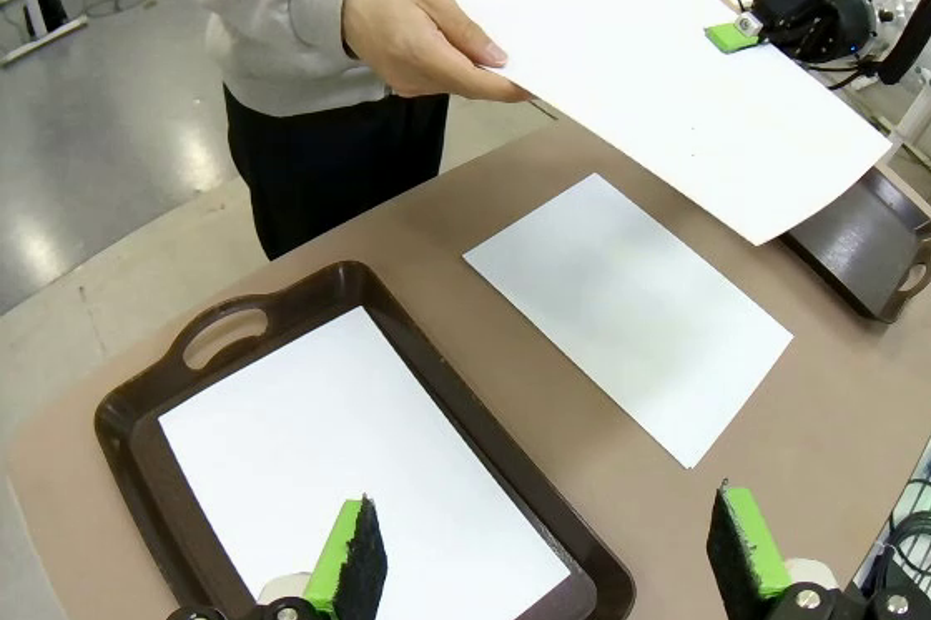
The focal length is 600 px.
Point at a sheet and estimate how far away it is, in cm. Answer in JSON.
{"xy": [652, 323], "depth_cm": 58.9}
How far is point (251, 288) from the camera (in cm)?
51.5
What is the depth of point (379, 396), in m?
0.491
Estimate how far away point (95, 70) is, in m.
1.953
